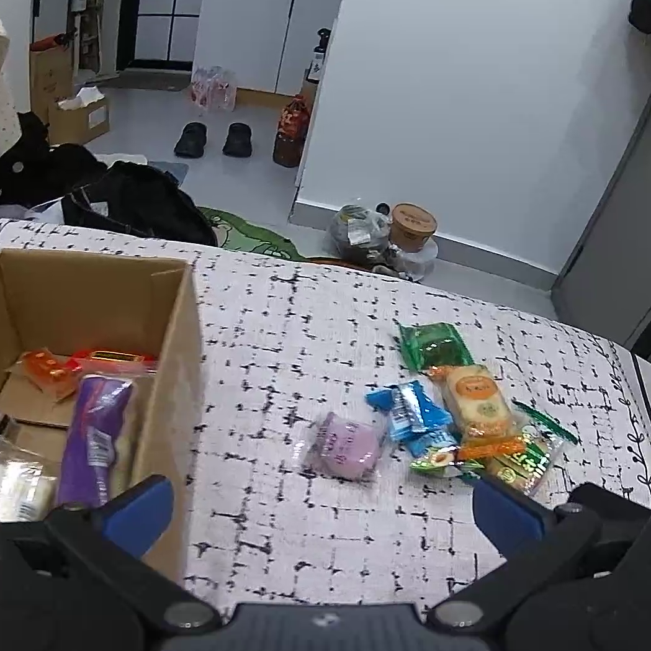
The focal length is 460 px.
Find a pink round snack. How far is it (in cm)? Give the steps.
Location: (346, 448)
Endpoints: (310, 439), (381, 454)
Apparent span = sqrt((381 - 310)^2 + (454 - 439)^2) = 73 px
True span: about 5.0 cm
Distance from the camera = focal length * true span / apparent span = 460 * 5.0 / 73 = 31.5 cm
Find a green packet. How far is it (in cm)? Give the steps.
Location: (433, 343)
Endpoints: (399, 350), (466, 345)
Apparent span = sqrt((466 - 399)^2 + (350 - 345)^2) = 67 px
True span: about 5.9 cm
Distance from the camera = focal length * true span / apparent span = 460 * 5.9 / 67 = 40.5 cm
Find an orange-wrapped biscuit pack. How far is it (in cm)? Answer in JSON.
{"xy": [480, 405], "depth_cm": 31.8}
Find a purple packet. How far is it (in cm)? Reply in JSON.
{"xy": [95, 445], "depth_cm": 22.8}
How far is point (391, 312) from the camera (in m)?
0.438
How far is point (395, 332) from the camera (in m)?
0.424
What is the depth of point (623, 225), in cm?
110.6
